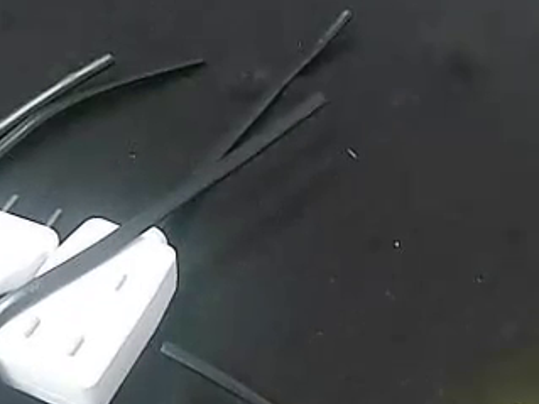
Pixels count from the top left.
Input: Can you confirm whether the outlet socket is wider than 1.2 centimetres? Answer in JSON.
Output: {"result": true}
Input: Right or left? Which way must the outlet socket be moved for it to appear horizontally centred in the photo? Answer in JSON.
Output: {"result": "right"}
